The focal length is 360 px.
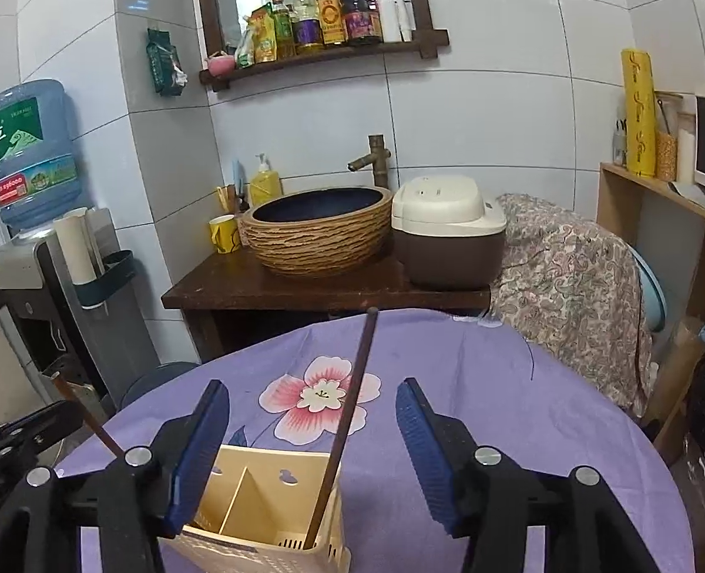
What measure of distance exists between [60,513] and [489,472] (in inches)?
3.83

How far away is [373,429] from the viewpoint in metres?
0.410

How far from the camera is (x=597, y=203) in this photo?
994 mm

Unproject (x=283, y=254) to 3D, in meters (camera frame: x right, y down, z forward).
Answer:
(-0.151, -0.070, 0.783)

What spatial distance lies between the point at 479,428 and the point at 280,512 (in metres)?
0.252

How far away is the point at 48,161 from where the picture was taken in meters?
0.613

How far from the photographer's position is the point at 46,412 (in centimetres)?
13.2

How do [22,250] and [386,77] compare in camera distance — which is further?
[386,77]

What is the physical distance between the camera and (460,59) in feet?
2.893

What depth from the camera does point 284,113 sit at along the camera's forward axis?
1036 mm

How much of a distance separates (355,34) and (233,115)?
49.5 cm

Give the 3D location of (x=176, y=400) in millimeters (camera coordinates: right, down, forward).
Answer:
(-260, 171, 475)

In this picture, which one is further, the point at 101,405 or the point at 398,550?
the point at 101,405

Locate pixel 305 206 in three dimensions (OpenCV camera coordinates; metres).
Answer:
(-0.135, -0.233, 1.030)

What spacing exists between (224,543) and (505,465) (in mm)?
175

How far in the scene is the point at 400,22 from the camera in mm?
801

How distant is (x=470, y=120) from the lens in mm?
966

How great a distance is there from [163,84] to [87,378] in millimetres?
825

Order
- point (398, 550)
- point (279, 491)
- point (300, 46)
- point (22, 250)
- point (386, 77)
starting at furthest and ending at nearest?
point (386, 77), point (300, 46), point (22, 250), point (398, 550), point (279, 491)

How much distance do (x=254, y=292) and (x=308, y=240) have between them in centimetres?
17.9

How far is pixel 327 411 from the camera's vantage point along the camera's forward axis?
0.445 m

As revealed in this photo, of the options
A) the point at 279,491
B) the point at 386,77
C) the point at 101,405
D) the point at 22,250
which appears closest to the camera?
the point at 279,491

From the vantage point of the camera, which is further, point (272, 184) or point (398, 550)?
point (272, 184)
